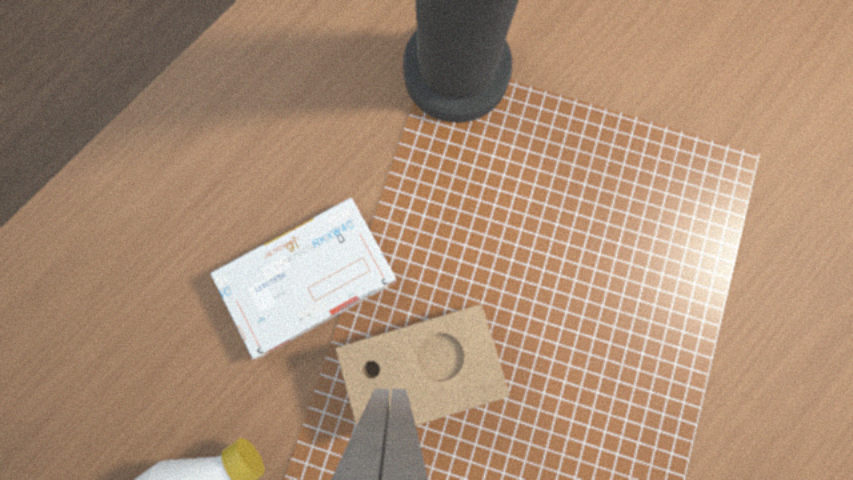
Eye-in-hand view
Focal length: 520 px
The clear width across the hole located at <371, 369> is 0.013 meters.
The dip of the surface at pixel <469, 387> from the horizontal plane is 0°.
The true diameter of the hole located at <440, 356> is 0.033 meters.
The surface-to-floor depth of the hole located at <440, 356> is 0.006 meters.
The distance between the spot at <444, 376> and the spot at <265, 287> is 0.149 meters.
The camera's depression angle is 81°.
